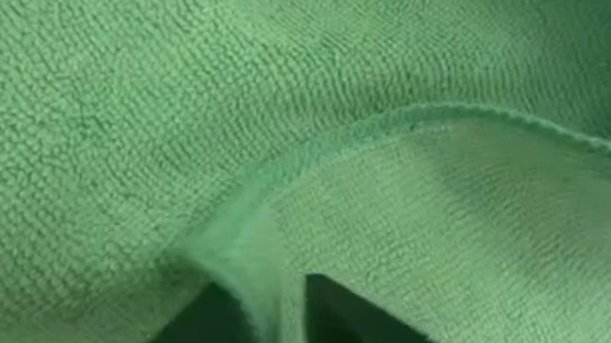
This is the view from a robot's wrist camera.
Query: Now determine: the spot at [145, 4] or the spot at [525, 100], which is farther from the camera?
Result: When the spot at [145, 4] and the spot at [525, 100] are compared by camera distance, the farther is the spot at [525, 100].
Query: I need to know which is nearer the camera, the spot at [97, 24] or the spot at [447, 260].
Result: For the spot at [97, 24] versus the spot at [447, 260], closer to the camera is the spot at [97, 24].
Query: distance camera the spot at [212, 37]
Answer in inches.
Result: Along the camera's viewing axis, the spot at [212, 37] is 4 inches out.
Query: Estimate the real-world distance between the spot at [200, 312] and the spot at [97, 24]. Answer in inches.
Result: In the real scene, the spot at [200, 312] and the spot at [97, 24] are separated by 2 inches, point to point.
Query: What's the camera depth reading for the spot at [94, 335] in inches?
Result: The spot at [94, 335] is at a depth of 4 inches.
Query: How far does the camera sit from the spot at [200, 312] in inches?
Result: From the lens, the spot at [200, 312] is about 3 inches away.
